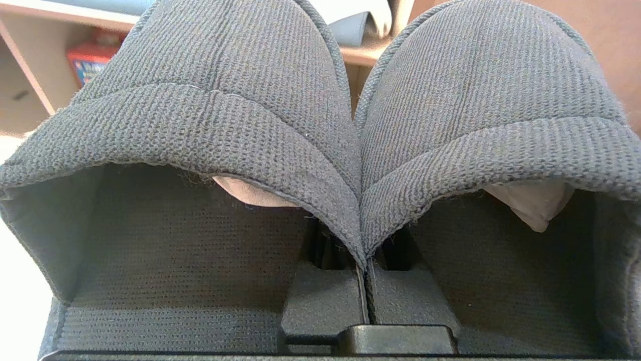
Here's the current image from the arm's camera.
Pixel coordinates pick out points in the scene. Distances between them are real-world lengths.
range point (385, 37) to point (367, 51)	5.6cm
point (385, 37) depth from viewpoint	62.9cm
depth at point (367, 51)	60.9cm
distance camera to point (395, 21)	62.9cm
